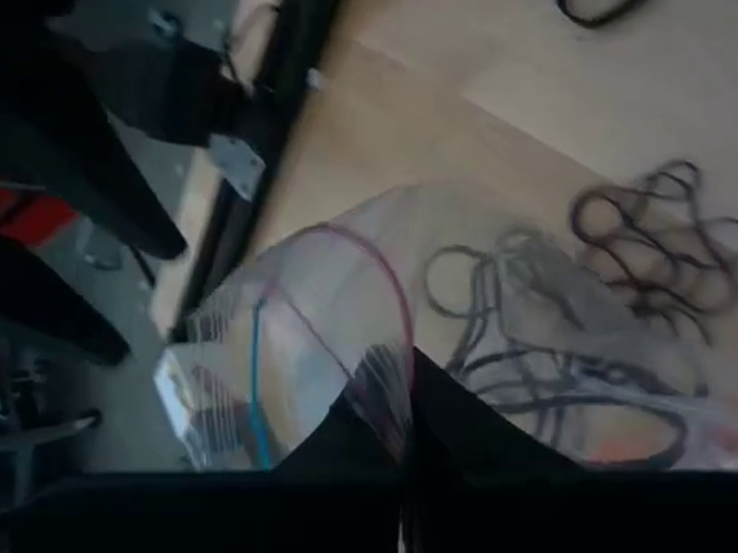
Input: Please identify which of the surface at (389, 120) and the surface at (145, 424) is nearest the camera.
Output: The surface at (389, 120)
Input: Please identify which of the surface at (28, 327) and the surface at (319, 123) is nearest the camera.
Output: The surface at (28, 327)
Input: Please identify which of the surface at (83, 418) and the surface at (732, 145) is nearest the camera.
Output: The surface at (732, 145)
Input: Estimate depth: the surface at (472, 26). I need it in cm.
Output: 36.1 centimetres
